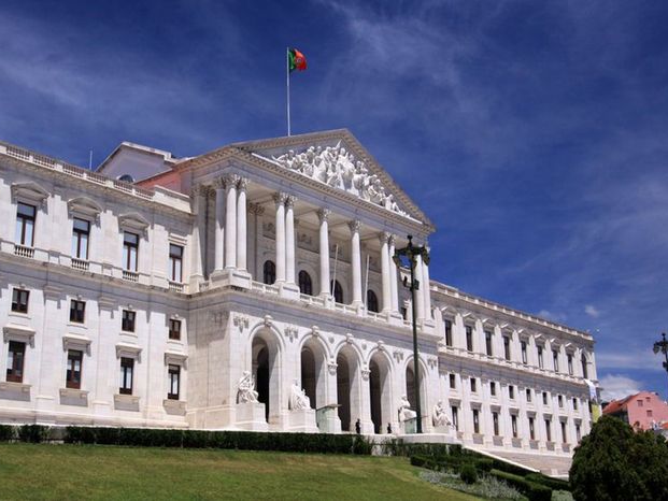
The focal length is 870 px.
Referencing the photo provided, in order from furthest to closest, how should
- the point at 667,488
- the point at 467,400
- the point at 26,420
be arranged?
the point at 467,400, the point at 26,420, the point at 667,488

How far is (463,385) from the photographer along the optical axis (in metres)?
78.7

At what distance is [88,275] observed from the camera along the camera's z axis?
4714 centimetres

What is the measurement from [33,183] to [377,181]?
89.6 feet

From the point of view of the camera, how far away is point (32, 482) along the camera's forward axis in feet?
80.9

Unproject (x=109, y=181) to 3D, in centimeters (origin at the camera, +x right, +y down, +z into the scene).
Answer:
(-1289, -398, 4957)

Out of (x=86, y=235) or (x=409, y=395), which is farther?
(x=409, y=395)

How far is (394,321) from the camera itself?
2491 inches

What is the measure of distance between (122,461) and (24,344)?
15710 mm

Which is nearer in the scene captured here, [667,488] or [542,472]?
[667,488]

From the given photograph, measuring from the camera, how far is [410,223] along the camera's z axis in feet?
220

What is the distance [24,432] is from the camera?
32242 millimetres

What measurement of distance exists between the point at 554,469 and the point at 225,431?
30.6 metres

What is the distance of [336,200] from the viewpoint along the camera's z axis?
6021 centimetres

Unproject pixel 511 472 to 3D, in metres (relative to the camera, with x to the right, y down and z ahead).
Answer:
(8.46, 10.61, 42.19)

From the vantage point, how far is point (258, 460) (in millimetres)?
35983

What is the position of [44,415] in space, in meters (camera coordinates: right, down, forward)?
(-14.42, 8.24, 42.93)

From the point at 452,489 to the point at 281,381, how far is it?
729 inches

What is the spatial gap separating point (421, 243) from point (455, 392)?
16.0 m

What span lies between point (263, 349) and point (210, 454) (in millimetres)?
22485

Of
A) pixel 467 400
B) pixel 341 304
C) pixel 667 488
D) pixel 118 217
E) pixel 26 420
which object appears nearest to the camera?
pixel 667 488

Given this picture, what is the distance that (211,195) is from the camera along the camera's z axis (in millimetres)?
54745

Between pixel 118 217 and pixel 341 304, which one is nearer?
pixel 118 217
